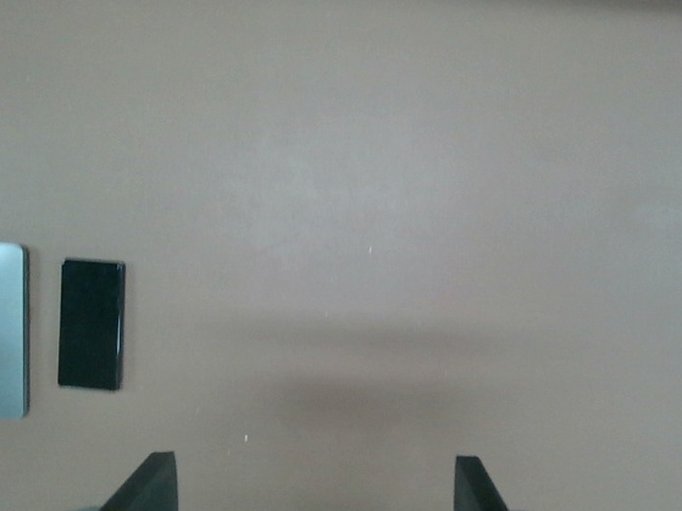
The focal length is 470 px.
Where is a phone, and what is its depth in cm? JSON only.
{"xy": [93, 283], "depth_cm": 55.6}
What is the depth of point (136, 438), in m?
0.580
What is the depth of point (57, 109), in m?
0.542
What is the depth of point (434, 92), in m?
0.546
